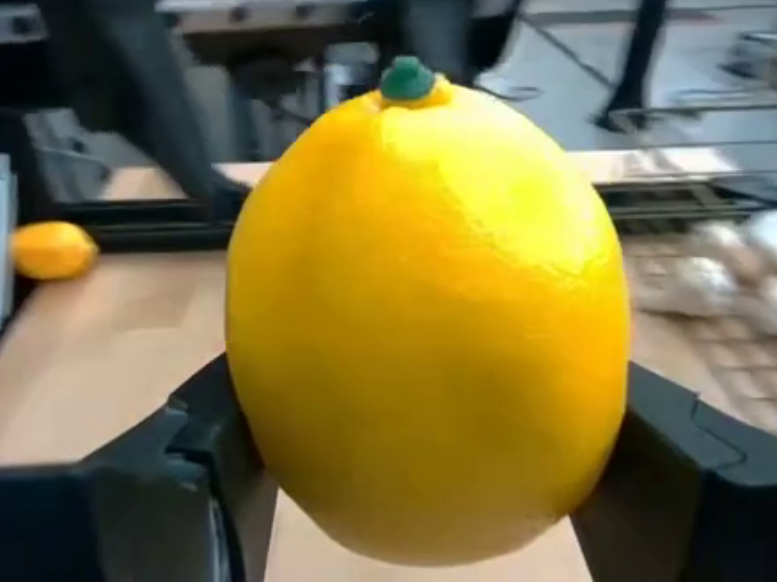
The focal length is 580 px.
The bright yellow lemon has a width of 5.6cm.
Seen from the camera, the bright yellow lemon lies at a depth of 6.6cm.
